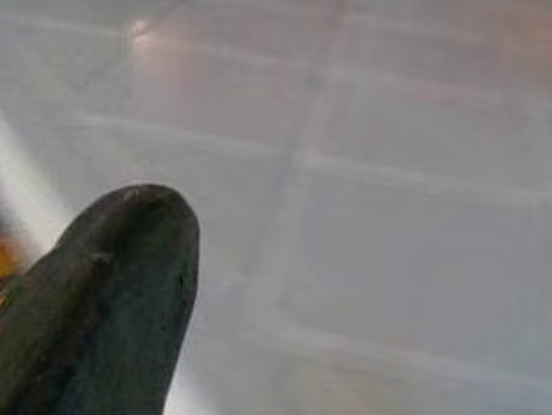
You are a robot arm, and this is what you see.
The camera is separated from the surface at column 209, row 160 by 30.3 centimetres.
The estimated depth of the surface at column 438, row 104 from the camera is 36.7 centimetres.
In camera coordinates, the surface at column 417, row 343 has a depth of 21.2 centimetres.
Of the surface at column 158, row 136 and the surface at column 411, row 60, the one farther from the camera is the surface at column 411, row 60.
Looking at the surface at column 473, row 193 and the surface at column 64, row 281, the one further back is the surface at column 473, row 193.
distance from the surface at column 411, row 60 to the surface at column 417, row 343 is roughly 24.5 centimetres
